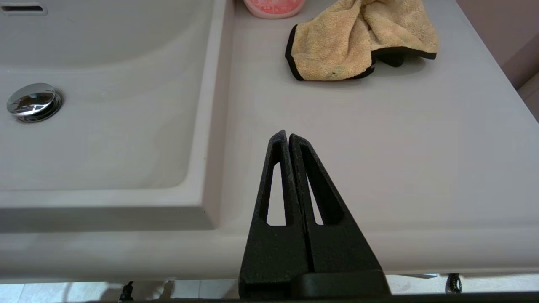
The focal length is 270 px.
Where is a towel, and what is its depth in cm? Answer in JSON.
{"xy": [358, 40], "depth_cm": 32.1}
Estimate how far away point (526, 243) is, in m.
0.226
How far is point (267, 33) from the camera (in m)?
0.386
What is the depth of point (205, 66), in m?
0.280
